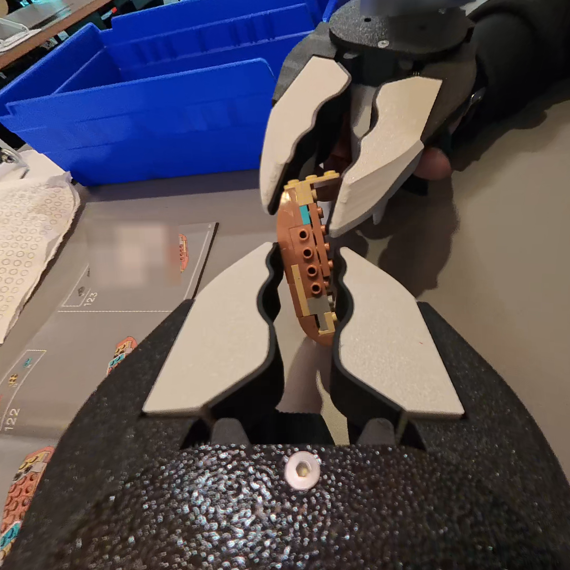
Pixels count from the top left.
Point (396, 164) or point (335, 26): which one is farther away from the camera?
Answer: I'd go with point (335, 26).
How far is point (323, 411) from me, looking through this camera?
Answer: Depth: 6.7 inches.
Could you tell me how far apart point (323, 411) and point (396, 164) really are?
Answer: My estimate is 5.4 inches.
